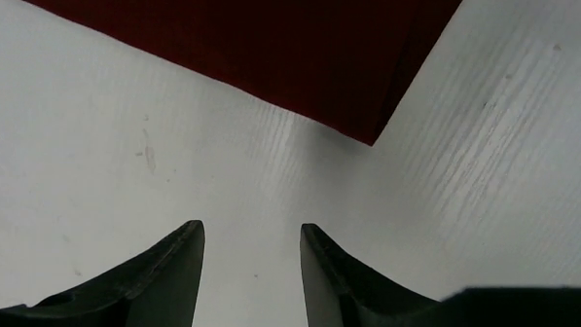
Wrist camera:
gripper axis vs the maroon cloth at pixel column 324, row 30: inside 3.5 centimetres? (yes/no)
Answer:
no
Estimate how much forward motion is left before the fingertips draw even with the maroon cloth at pixel column 324, row 30. Use centimeters. Digits only.
Answer:
9.7
